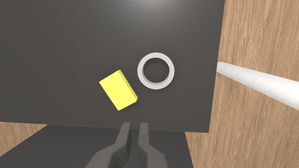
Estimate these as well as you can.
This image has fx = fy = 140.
Question: What is the depth value of the sponge seen at [119, 90]? (in centimeters)
Answer: roughly 39.1 cm

Question: please estimate depth for the surface at [125, 74]
(in centimeters)
Answer: roughly 40.8 cm

Question: From this vantage point, how far off is the surface at [291, 64]? (in centimeters)
Answer: roughly 109.6 cm

Question: depth from camera for the surface at [183, 111]
(in centimeters)
Answer: roughly 42.1 cm

Question: I'd like the distance from the camera to the surface at [102, 106]. (in centimeters)
Answer: roughly 44.5 cm

Question: the surface at [181, 70] further from lens than the surface at [51, 152]
Answer: no

Question: The surface at [113, 34] is less than 60 cm from camera, true?
Answer: yes

